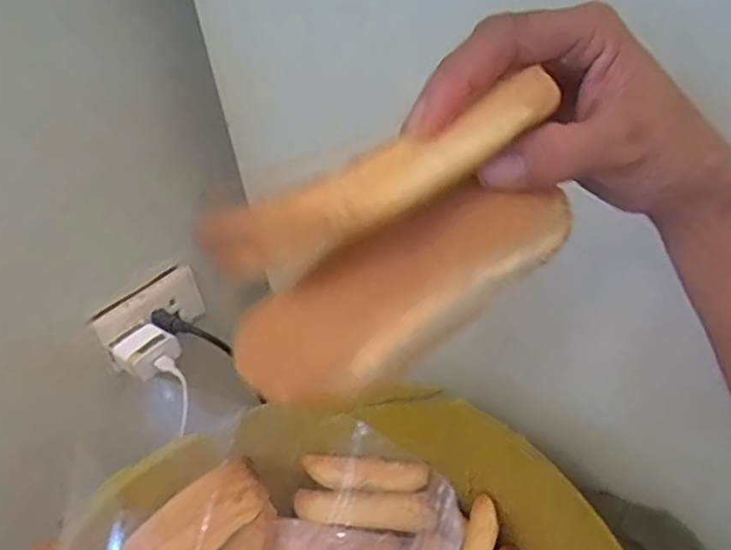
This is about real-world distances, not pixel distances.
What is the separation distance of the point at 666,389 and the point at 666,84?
346mm

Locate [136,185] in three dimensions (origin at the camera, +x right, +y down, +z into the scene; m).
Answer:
(-0.229, -0.089, 0.671)

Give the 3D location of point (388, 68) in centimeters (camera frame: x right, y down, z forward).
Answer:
(1.9, -17.1, 54.7)

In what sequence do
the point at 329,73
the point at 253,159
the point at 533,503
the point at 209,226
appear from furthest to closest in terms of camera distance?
the point at 253,159 → the point at 329,73 → the point at 533,503 → the point at 209,226

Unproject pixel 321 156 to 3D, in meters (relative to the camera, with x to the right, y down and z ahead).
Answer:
(-0.043, -0.116, 0.647)

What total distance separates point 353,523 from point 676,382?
0.992ft

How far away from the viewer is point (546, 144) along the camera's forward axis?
219 mm

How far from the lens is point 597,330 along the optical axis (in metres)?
0.53

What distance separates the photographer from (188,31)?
0.60m

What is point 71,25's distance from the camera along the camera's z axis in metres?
0.59

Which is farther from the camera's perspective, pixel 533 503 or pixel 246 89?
pixel 246 89

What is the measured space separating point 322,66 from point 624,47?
377 millimetres

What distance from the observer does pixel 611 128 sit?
0.748 ft

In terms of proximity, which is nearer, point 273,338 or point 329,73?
point 273,338

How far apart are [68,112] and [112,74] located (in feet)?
0.18

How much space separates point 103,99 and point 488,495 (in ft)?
1.65

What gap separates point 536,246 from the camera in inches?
9.69

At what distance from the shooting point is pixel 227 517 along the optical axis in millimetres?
520

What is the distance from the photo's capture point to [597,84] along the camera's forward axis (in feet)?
0.78

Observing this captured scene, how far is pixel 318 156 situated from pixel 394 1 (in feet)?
0.62

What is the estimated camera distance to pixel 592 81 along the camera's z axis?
239mm

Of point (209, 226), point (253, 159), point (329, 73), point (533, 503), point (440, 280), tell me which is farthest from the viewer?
point (253, 159)

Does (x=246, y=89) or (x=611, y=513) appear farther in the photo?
(x=246, y=89)
